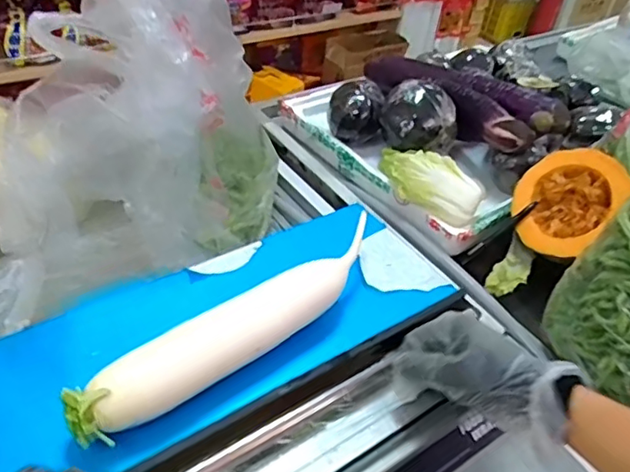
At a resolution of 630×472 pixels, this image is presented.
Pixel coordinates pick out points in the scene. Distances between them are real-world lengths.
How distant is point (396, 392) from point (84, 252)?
50.6cm

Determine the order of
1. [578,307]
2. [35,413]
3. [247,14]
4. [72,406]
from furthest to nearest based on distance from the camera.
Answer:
[247,14] > [578,307] > [35,413] > [72,406]

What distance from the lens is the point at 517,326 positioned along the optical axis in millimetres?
747

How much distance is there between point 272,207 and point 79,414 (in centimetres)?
55.0

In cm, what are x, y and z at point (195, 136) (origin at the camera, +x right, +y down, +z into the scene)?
(-13.1, -10.8, 61.9)

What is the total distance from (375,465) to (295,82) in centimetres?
202.9

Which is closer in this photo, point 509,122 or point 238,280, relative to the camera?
point 238,280

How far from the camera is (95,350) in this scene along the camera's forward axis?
493 millimetres

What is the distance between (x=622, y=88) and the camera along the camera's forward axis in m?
1.134

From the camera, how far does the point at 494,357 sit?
1.367ft

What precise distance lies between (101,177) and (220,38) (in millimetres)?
241

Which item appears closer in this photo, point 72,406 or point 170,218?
point 72,406

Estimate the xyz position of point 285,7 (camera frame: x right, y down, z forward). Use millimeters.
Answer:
(-119, -929, 2306)

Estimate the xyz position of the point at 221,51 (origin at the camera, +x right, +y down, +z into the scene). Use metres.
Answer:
(-0.124, -0.244, 0.750)

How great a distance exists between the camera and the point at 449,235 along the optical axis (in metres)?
0.826

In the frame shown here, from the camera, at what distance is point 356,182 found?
3.147 feet

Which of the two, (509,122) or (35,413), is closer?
(35,413)

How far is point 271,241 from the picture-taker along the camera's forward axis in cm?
60.9

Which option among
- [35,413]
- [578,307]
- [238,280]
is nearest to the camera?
[35,413]

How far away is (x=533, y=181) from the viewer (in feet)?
2.843

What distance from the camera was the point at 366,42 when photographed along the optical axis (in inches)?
98.97

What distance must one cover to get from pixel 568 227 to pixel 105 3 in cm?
67.6

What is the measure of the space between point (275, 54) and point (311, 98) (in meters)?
1.517
